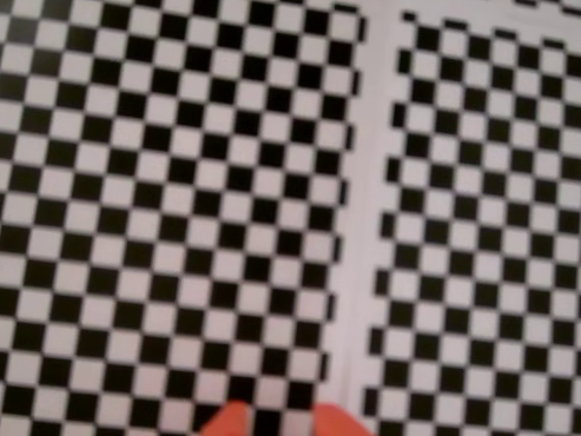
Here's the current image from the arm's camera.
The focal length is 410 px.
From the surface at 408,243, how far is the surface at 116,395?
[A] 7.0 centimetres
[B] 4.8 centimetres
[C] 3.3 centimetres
A
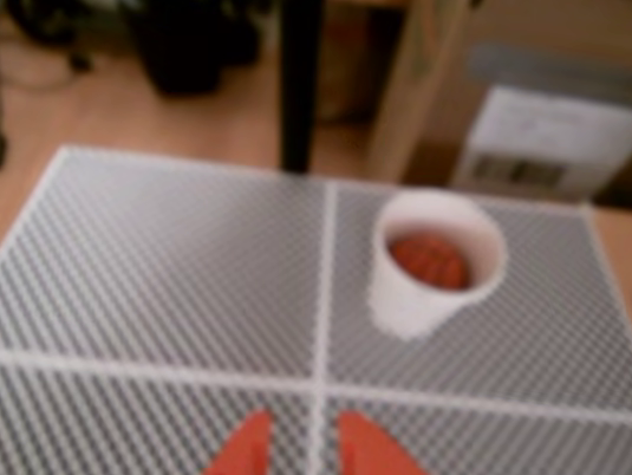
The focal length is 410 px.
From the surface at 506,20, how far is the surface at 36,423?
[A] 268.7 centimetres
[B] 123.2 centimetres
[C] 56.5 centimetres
C
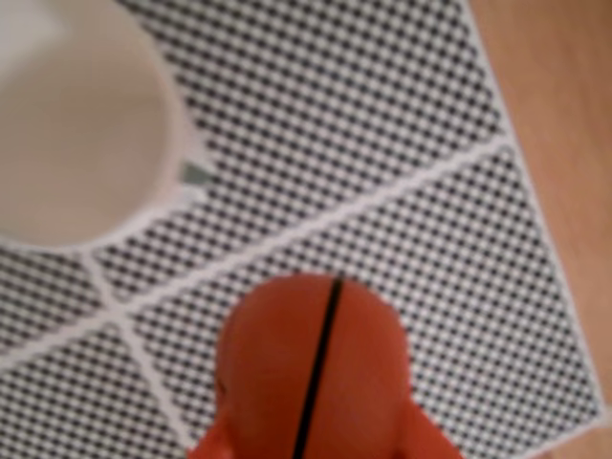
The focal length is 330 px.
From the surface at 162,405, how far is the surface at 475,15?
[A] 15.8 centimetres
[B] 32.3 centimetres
B
